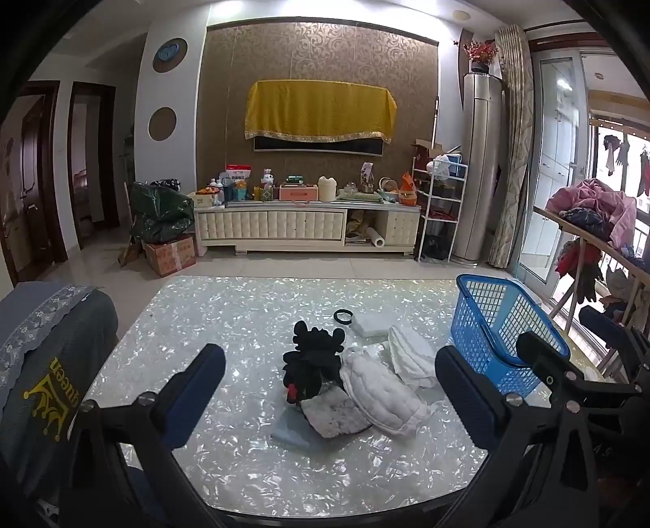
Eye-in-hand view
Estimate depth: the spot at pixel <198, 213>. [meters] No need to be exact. 1.6 m
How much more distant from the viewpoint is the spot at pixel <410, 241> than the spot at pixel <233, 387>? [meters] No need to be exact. 1.6 m
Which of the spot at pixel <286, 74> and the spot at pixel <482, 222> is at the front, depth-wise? the spot at pixel <286, 74>
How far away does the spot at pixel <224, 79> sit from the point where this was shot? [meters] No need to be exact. 1.5 m
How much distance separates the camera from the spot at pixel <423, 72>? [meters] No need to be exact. 1.6 m
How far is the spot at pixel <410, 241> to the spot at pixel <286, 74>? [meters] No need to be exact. 1.7 m
